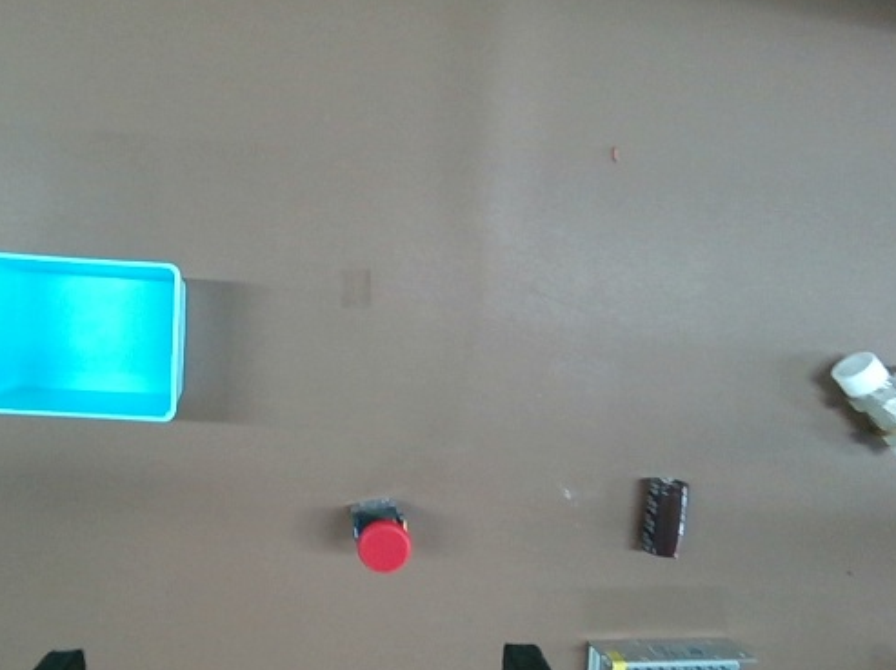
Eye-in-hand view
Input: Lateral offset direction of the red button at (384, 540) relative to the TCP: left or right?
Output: Right, judging by the image.
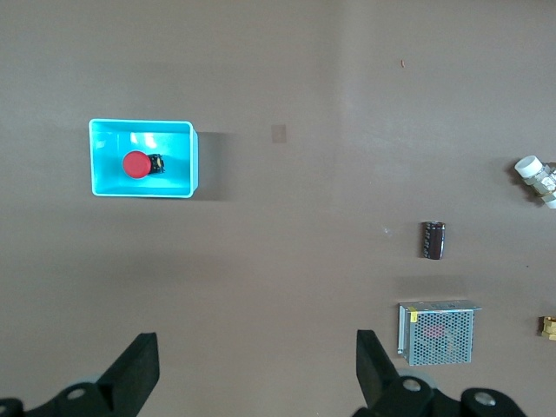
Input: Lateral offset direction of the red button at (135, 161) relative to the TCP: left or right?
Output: Left, judging by the image.
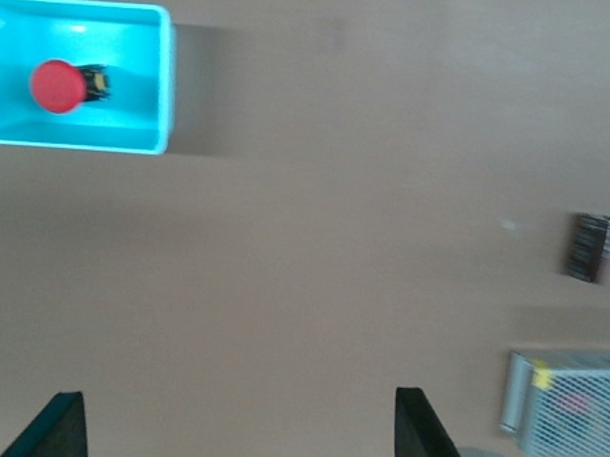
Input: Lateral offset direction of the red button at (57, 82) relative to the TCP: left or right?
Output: Left, judging by the image.
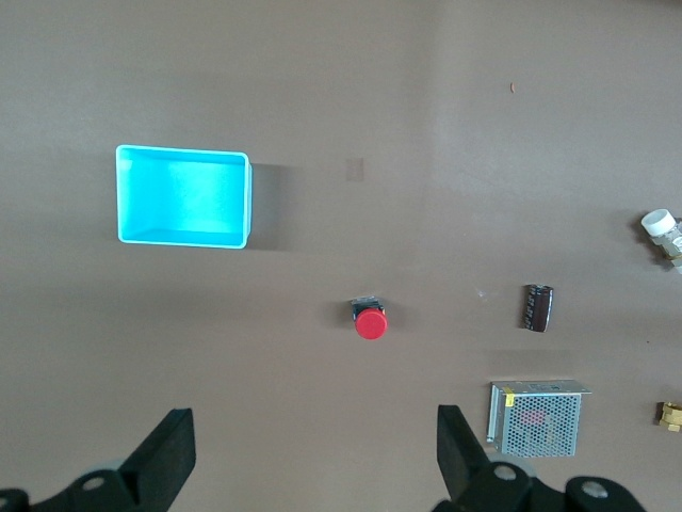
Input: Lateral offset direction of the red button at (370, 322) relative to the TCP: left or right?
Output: Right, judging by the image.
